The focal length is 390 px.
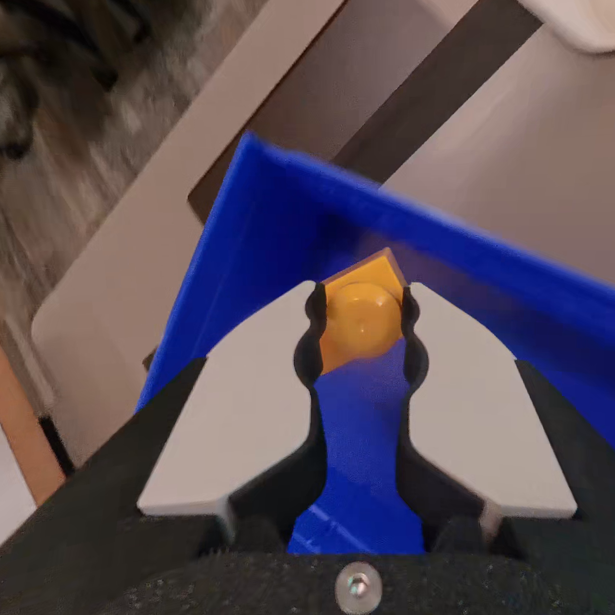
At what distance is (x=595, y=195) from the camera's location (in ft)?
0.75

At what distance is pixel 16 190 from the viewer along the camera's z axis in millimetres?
1872

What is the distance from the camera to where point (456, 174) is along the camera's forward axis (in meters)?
0.27

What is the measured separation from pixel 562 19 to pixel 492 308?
0.629 ft

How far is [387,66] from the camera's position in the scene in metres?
0.30

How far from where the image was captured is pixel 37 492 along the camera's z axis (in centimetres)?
41.3

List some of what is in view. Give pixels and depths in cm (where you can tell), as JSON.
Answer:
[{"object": "yellow-orange block", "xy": [358, 320], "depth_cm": 13.1}, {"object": "blue bin", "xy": [555, 305]}]

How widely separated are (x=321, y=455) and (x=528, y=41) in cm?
31.0

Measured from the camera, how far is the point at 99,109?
5.296 ft

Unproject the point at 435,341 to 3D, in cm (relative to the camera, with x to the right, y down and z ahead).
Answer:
(3.3, 0.9, 9.4)

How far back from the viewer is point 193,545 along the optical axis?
0.193 feet

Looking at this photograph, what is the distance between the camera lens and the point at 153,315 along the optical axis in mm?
424

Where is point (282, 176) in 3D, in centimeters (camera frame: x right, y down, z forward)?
(-1.3, -8.7, 27.1)
